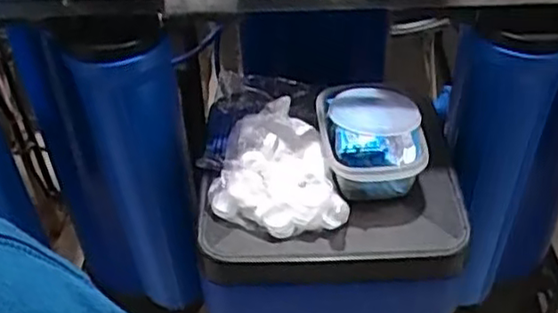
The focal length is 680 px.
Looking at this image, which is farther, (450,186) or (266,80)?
(266,80)

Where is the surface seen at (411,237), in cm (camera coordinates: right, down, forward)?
(15.5, 9.5, 78.9)

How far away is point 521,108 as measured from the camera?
102.1 centimetres

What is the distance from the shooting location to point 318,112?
885 mm

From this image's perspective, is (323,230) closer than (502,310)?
Yes

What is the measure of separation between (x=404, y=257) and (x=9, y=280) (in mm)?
622

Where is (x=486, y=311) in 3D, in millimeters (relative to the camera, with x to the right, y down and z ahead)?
(479, 359, 1562)

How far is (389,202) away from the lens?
825 millimetres

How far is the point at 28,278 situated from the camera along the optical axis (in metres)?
0.214

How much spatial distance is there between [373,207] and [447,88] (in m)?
0.910

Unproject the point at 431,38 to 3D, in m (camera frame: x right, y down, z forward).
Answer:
(0.434, -0.336, 1.915)

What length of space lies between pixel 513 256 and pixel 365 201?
83.1cm

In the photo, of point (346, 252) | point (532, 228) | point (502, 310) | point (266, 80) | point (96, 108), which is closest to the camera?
point (346, 252)

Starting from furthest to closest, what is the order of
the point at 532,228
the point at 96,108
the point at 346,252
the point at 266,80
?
the point at 532,228
the point at 266,80
the point at 96,108
the point at 346,252

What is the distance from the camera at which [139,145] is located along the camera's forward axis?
85.9 centimetres

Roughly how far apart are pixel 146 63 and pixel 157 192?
6.42 inches

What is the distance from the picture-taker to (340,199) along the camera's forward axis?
30.86 inches

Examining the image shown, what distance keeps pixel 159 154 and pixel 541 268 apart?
40.09 inches

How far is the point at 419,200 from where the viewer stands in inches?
33.01

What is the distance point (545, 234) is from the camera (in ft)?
4.669

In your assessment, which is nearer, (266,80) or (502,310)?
(266,80)

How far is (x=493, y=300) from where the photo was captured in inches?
62.42

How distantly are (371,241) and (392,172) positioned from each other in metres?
0.083
